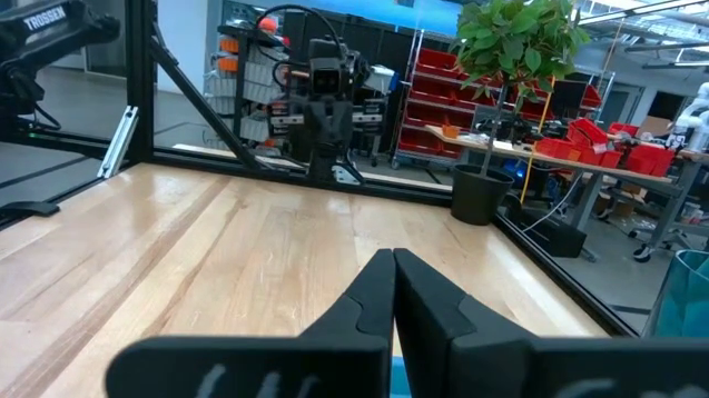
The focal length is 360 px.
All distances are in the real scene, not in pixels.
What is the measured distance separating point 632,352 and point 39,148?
90.6 cm

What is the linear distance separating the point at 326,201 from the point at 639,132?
10.203ft

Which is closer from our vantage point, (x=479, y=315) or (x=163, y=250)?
(x=479, y=315)

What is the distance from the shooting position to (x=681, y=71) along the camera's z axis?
4.21m

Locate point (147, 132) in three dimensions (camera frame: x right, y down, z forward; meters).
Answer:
(-0.396, -0.127, 0.689)

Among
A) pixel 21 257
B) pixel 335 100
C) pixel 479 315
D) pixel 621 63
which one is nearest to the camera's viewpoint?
pixel 479 315

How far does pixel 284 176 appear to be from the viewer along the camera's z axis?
2.413 feet

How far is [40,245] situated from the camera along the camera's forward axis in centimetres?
39.6

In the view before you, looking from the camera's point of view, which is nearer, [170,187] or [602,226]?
[170,187]

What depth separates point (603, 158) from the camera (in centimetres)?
234.8

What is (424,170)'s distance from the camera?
3.74 m

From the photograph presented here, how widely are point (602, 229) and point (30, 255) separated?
408.7 centimetres

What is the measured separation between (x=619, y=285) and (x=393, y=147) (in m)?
2.24

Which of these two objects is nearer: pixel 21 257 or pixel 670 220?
pixel 21 257

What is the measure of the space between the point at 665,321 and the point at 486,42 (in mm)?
469

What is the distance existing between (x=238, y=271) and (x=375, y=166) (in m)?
3.14

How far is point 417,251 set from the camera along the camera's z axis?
0.55 m

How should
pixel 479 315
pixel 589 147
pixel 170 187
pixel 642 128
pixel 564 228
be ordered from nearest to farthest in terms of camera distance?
pixel 479 315 < pixel 170 187 < pixel 589 147 < pixel 564 228 < pixel 642 128

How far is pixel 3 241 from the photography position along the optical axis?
391 millimetres

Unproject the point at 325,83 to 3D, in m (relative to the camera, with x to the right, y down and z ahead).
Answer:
(-0.044, -0.173, 0.545)

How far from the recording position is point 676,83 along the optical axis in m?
4.25

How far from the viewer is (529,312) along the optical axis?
17.54 inches

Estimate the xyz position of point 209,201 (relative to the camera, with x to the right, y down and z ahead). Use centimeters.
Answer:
(-23.5, 0.5, 58.7)
